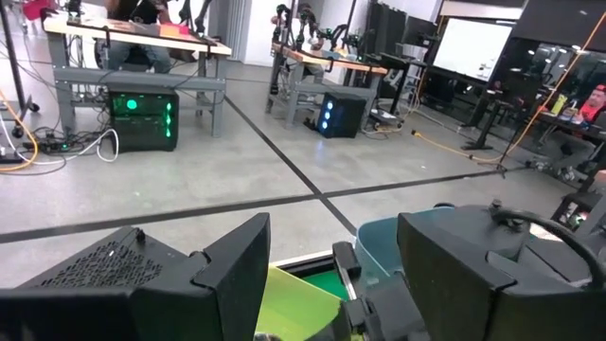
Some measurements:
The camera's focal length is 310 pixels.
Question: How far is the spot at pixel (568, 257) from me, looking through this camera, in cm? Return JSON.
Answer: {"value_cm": 29.4}

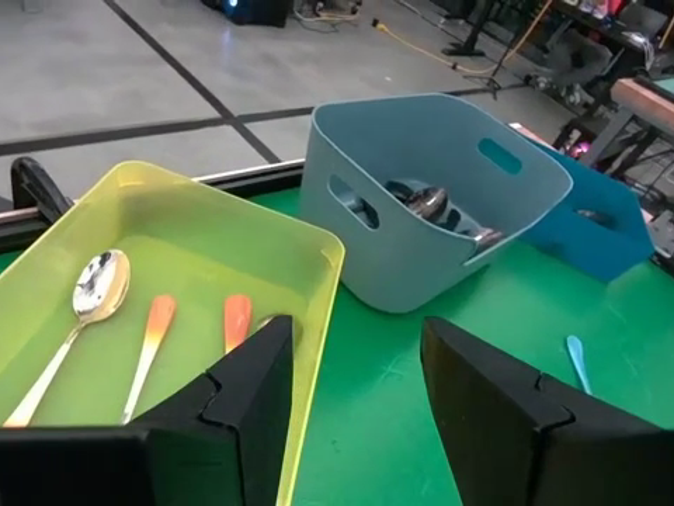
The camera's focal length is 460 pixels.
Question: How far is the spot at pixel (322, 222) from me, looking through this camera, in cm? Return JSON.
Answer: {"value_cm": 39.8}

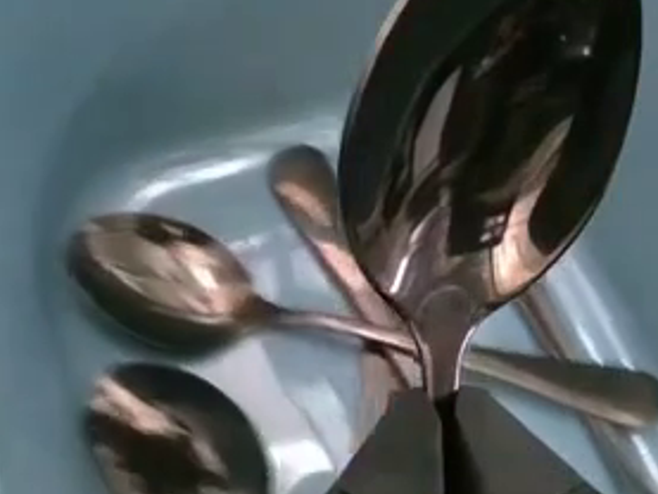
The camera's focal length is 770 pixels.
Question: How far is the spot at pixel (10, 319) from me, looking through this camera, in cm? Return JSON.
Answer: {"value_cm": 17.5}

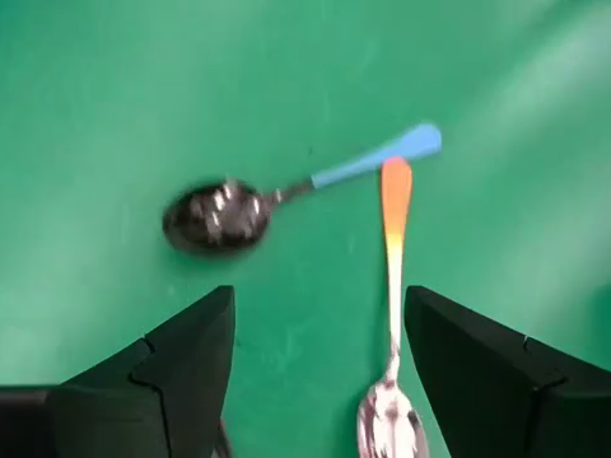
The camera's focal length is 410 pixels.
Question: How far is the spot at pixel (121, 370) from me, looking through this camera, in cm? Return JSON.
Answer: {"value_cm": 6.1}

